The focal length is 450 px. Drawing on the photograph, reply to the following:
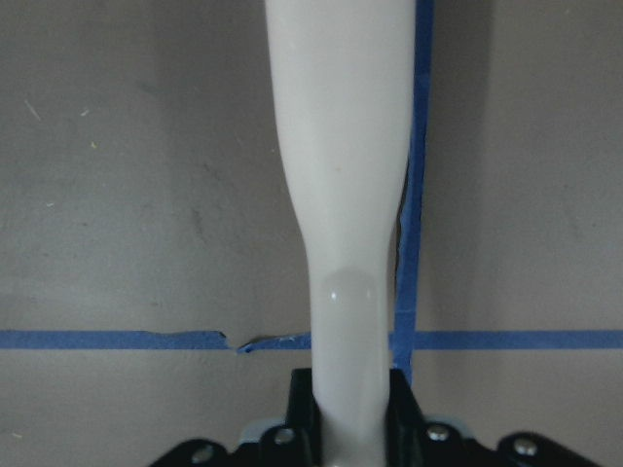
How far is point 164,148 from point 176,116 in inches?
0.56

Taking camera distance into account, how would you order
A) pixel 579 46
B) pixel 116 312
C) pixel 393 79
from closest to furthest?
pixel 393 79, pixel 579 46, pixel 116 312

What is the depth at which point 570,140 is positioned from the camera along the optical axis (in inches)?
7.24

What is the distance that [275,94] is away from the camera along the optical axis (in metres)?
0.133

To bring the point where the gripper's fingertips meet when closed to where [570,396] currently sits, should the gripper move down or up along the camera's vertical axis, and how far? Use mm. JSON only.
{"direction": "down", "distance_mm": 21}

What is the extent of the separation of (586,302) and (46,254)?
246 mm

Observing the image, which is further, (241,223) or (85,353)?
(85,353)

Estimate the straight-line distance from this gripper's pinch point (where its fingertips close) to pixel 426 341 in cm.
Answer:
6.7

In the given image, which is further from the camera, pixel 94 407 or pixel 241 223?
pixel 94 407

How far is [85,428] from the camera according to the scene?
23.1 centimetres

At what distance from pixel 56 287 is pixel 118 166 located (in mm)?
66

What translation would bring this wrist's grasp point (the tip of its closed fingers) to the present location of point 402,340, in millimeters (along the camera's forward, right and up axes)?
(52, 30, 9)

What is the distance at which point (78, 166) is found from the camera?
0.192 m

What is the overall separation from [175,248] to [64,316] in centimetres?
6.6

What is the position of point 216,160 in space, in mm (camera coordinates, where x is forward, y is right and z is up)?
(189, -40, 32)

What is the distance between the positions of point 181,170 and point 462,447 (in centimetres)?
14.6

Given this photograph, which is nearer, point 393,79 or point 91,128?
point 393,79

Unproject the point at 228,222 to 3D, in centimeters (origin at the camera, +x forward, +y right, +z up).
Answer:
(19.7, -3.7, 0.6)

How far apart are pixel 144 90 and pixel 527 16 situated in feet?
0.497

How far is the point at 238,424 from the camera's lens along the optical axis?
0.228 metres

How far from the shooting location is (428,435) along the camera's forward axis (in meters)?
0.112

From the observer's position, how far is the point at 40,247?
20.3 cm

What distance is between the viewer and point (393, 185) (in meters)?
0.133

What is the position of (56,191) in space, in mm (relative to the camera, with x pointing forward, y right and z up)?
(195, -111, 19)

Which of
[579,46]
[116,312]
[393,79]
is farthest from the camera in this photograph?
[116,312]

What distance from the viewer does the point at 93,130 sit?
0.187m

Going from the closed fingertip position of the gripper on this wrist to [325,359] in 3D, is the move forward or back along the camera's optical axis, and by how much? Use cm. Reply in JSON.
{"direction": "back", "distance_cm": 2.7}
